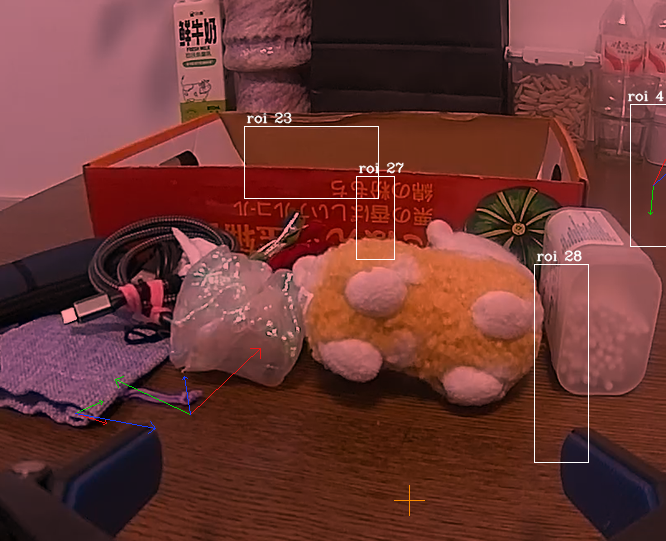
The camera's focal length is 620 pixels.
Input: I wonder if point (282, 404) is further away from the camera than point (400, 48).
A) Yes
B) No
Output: B
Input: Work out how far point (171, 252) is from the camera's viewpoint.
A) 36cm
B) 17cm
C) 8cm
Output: A
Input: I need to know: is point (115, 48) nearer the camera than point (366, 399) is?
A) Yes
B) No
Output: B
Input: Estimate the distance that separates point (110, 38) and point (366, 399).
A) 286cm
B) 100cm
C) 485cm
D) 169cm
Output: B
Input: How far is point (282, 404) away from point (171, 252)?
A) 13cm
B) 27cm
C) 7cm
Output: A
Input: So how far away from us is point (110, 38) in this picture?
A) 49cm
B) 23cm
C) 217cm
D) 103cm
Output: D
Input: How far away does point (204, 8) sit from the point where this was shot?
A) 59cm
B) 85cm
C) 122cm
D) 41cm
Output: B
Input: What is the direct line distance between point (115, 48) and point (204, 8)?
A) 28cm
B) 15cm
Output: A
